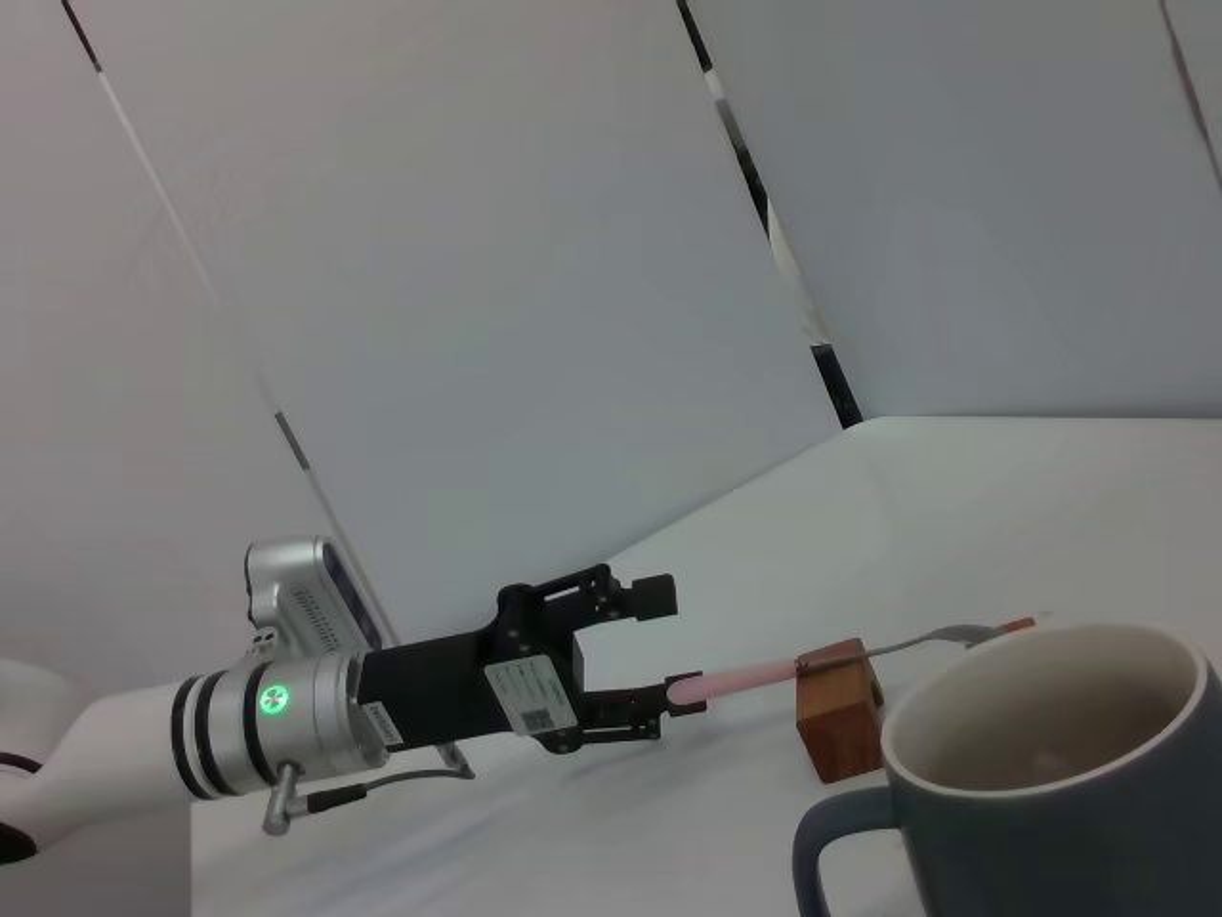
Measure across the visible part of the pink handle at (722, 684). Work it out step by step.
True size ≈ 6.0 cm
Endpoints: (669, 695), (794, 670)
Size in pixels = √((794 − 669)² + (695 − 670)²) = 127 px
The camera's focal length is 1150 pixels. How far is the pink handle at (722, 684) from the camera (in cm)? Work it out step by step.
Distance from the camera = focal length × true size ÷ size in pixels = 1150 × 6.0 ÷ 127 = 54.3 cm
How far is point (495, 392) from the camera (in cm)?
88.9
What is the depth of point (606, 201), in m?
0.910
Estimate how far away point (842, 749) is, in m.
0.467
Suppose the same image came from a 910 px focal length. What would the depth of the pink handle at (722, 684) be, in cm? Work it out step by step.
Distance from the camera = focal length × true size ÷ size in pixels = 910 × 6.0 ÷ 127 = 43.0 cm
